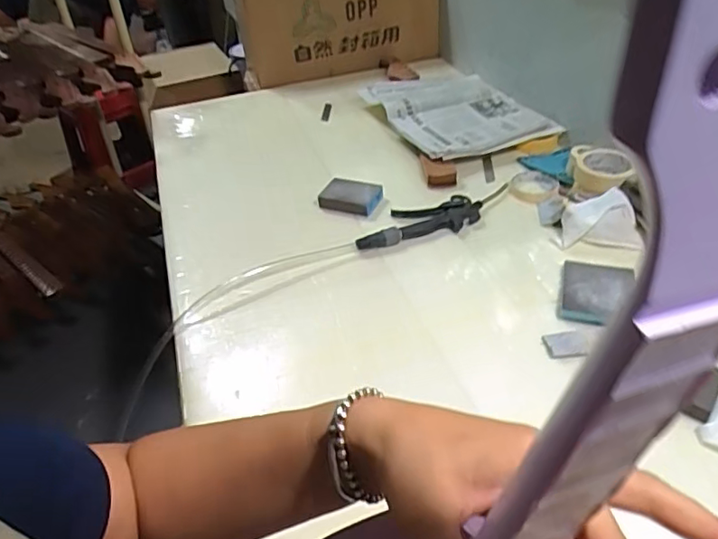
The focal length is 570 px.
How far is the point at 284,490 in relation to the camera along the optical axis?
0.301 m

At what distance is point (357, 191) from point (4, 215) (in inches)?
66.84

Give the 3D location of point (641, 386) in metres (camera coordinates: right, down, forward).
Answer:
(0.068, 0.028, 0.135)

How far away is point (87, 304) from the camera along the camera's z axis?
2033 mm

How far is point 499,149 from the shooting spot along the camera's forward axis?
1108 mm

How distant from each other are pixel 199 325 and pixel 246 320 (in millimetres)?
68

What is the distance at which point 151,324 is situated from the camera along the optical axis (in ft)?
6.908

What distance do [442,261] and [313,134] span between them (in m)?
0.550

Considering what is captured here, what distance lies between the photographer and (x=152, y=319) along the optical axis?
2.101 metres

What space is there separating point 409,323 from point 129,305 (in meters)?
1.505

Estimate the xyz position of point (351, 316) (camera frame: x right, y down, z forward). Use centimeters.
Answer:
(-1.0, 6.9, 84.9)

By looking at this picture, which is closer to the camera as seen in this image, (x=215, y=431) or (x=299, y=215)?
(x=215, y=431)

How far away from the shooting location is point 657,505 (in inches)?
8.96

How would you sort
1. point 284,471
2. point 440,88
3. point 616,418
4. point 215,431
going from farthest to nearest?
point 440,88
point 215,431
point 284,471
point 616,418

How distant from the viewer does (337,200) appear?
1034 mm

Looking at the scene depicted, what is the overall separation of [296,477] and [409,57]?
152.0 centimetres

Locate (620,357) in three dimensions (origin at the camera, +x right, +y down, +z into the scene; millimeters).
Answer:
(60, 20, 129)

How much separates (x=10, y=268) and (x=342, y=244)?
1.454 metres

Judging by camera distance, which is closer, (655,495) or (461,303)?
(655,495)

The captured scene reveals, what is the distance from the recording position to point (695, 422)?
63.0 cm

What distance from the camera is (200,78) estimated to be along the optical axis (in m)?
2.121

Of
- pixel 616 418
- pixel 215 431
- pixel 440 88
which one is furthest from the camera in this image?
pixel 440 88

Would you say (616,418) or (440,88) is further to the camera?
(440,88)
